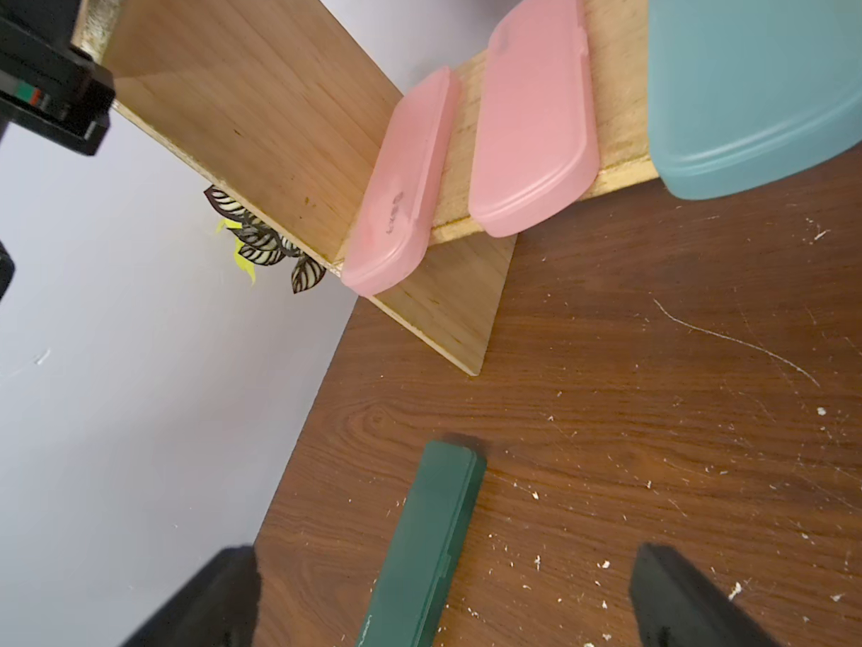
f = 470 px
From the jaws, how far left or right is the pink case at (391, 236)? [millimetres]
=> Left: 27 millimetres
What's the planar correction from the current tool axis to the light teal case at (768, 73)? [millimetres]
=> Right: 122 millimetres, then up: 81 millimetres
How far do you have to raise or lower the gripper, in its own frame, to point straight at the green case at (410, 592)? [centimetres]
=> Down: 32.3 centimetres
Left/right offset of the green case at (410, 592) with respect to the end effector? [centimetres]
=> Left: 1.7 centimetres
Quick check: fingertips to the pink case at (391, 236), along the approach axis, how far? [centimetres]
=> 25.0 centimetres
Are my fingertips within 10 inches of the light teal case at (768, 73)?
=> Yes
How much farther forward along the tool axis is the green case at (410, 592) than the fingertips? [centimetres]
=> 21.4 centimetres
